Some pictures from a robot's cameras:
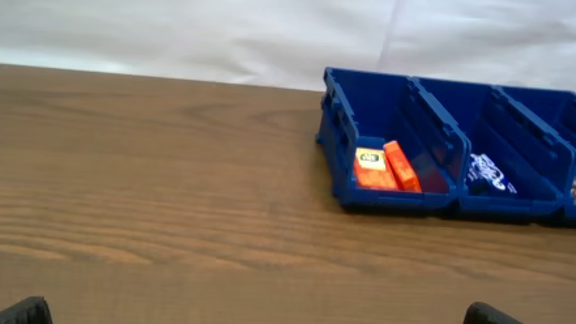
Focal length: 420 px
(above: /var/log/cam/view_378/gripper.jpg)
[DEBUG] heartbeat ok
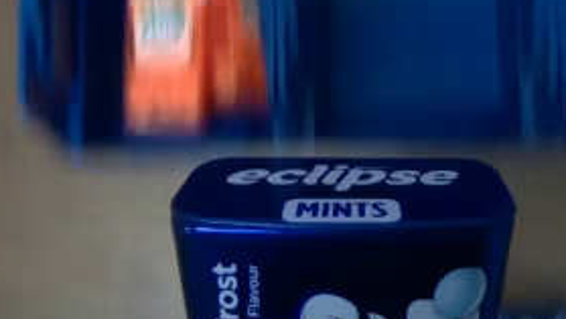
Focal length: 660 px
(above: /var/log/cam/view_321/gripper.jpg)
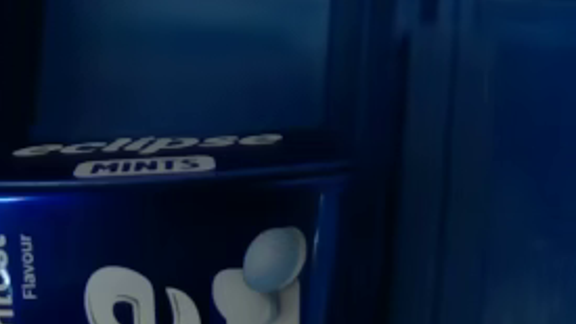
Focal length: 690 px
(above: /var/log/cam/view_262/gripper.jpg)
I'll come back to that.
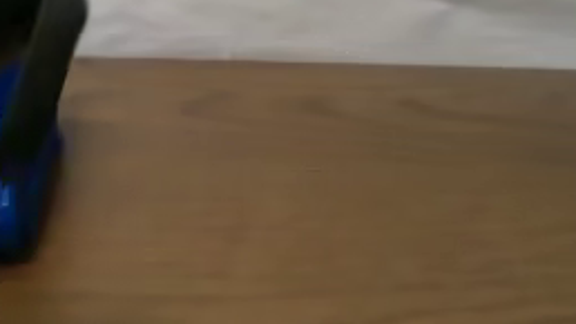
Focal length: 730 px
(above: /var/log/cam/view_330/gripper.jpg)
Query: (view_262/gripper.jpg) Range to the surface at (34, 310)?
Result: around 63 millimeters
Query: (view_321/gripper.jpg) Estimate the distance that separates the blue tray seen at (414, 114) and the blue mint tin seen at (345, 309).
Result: around 203 millimeters
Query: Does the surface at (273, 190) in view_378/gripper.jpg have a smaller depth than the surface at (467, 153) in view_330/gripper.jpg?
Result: yes
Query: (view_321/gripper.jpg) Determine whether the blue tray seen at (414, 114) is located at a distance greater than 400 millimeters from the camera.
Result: no
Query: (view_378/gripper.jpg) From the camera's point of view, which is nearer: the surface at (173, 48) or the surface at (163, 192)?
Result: the surface at (163, 192)
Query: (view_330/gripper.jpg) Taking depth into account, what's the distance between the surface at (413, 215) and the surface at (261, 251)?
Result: around 95 millimeters
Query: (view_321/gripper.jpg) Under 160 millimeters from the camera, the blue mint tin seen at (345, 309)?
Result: yes
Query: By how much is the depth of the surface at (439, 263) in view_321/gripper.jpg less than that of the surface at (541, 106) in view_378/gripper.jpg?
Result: 451 millimeters
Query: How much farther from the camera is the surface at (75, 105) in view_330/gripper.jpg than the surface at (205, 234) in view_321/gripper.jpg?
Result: 425 millimeters
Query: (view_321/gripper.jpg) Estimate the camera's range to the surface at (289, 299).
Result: around 78 millimeters
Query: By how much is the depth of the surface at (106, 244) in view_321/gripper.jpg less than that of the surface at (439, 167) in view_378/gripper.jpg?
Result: 80 millimeters
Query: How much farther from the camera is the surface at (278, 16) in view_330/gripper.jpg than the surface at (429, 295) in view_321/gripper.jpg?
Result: 526 millimeters
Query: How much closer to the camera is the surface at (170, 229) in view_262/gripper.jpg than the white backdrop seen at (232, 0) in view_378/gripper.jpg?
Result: 507 millimeters
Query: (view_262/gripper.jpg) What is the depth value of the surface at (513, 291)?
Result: around 191 millimeters
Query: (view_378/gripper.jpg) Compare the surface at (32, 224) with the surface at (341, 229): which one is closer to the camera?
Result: the surface at (32, 224)
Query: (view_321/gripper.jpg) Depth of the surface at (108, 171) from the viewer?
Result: around 328 millimeters
